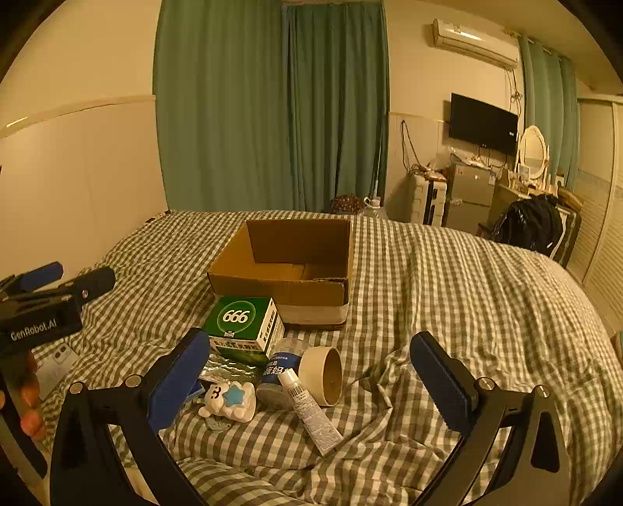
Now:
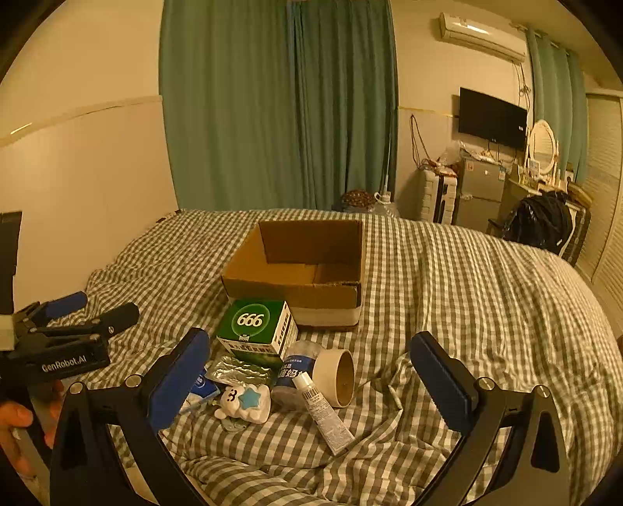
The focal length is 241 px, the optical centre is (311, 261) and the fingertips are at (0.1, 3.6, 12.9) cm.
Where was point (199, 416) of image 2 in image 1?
[183, 415]
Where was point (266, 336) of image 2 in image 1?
[251, 332]
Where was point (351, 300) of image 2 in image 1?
[338, 297]
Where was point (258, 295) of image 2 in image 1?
[244, 292]
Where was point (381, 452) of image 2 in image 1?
[371, 452]
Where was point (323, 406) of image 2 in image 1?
[310, 403]
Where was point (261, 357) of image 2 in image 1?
[246, 355]
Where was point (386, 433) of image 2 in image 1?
[375, 432]
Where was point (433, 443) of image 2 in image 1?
[425, 442]
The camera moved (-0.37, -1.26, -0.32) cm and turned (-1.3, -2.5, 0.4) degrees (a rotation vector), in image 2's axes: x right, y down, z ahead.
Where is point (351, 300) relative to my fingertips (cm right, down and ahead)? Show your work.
In image 1: (338, 297)
Lens distortion: small
With the camera's turn undone = (338, 297) rotated by (1.3, 2.5, -0.4) degrees = (349, 291)
Parallax in y = 291 - 300 = -9 px, too small to triangulate
Depth by eye ~ 33.6 cm
Right of the camera = (x - centre x) * depth / focal length = (351 - 311) * 33.6 / 241 = 5.6 cm
Down from the camera = (y - centre y) * depth / focal length = (300 - 261) * 33.6 / 241 = 5.4 cm
From the fingertips = (right, down, depth) - fingertips = (5.6, 5.4, 33.6) - (0.1, 3.6, 12.9) = (5.5, 1.8, 20.7) cm
Between the fingers? no
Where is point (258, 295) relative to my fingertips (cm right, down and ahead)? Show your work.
In image 1: (244, 292)
Lens distortion: small
With the camera's turn undone = (244, 292) rotated by (1.3, 2.5, -0.4) degrees = (256, 287)
Parallax in y = 287 - 295 = -8 px, too small to triangulate
Depth by eye ~ 35.6 cm
Right of the camera ~ -8.0 cm
Down from the camera ~ 5.1 cm
From the fingertips = (right, down, depth) - fingertips = (-8.0, 5.1, 35.6) - (0.1, 3.6, 12.9) = (-8.1, 1.5, 22.7) cm
Between the fingers? no
